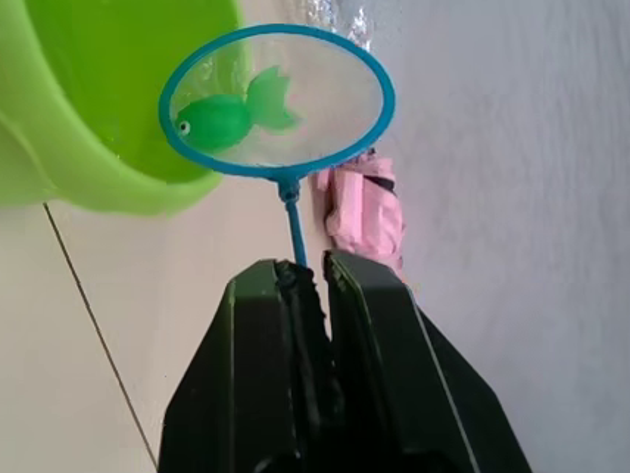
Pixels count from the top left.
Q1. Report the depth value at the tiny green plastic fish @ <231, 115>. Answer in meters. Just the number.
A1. 0.176

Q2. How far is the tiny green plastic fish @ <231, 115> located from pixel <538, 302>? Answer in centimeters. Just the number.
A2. 55.7

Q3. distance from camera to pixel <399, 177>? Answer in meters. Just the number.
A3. 0.640

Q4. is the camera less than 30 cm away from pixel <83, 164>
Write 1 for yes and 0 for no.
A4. 1

